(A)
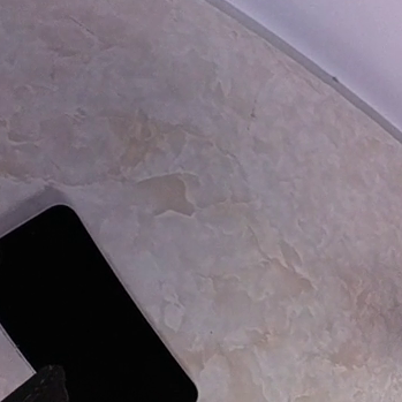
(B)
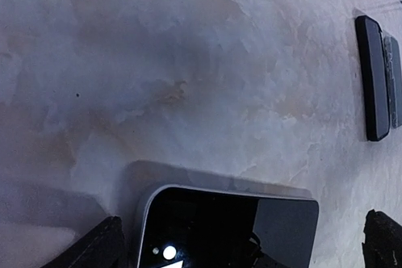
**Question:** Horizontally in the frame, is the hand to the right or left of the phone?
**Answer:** left

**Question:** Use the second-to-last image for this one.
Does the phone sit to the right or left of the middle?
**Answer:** left

